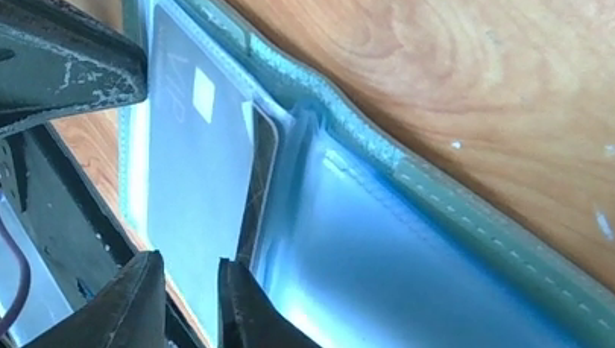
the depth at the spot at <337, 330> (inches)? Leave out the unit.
5.6
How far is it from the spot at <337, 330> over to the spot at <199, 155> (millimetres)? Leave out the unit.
58
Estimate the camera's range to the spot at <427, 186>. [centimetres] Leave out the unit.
11.3
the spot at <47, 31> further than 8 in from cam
No.
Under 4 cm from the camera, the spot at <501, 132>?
No.
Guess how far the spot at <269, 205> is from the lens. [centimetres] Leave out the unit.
14.5
